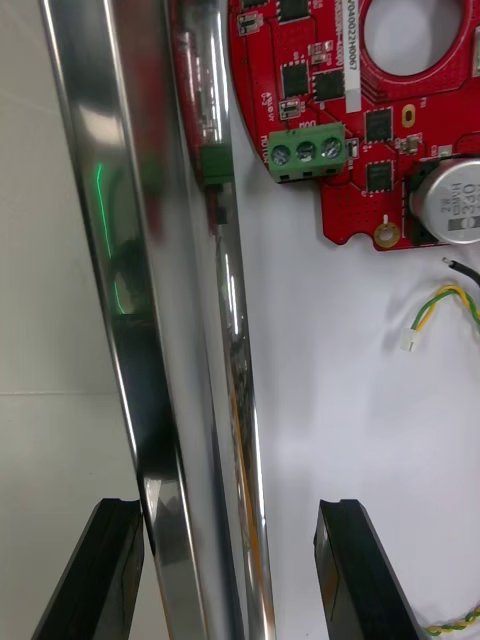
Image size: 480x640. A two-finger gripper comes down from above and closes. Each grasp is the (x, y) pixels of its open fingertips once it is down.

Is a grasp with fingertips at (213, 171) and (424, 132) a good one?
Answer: No

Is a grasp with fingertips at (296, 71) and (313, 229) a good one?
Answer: Yes

